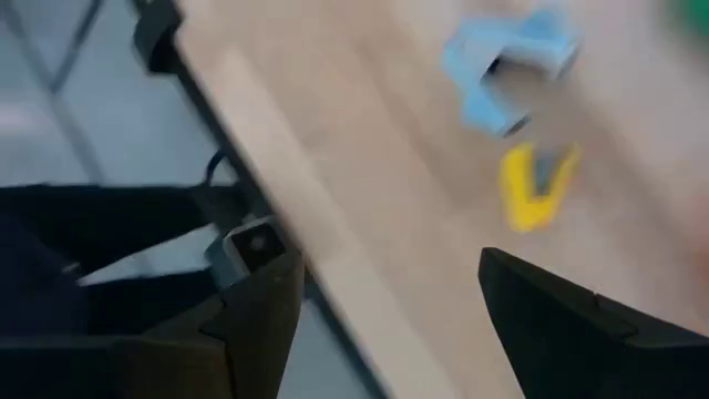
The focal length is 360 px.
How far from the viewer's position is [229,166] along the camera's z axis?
0.265 m

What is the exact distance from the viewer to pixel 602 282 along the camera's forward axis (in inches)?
6.80

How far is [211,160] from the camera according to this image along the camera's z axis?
26.8 centimetres

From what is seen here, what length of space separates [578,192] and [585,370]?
12.9 centimetres

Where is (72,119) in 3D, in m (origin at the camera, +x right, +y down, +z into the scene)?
(-1.434, -0.417, 1.798)

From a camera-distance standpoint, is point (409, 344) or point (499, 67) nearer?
point (499, 67)

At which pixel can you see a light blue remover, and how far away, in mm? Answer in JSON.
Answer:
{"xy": [474, 58], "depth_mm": 163}

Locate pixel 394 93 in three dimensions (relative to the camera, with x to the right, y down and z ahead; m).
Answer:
(0.022, -0.060, 0.200)

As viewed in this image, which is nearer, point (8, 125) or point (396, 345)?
point (396, 345)

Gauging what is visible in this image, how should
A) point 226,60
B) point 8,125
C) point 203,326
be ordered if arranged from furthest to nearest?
point 8,125
point 226,60
point 203,326

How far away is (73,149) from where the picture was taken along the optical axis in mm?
1847

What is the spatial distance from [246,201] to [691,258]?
24.7cm

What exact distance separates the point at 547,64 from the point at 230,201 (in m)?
0.201

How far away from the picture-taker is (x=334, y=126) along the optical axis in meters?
0.222

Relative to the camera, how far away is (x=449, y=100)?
0.188 m

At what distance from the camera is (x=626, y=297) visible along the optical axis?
169 mm

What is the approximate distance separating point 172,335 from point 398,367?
0.685ft

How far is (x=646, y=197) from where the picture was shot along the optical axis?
0.158m
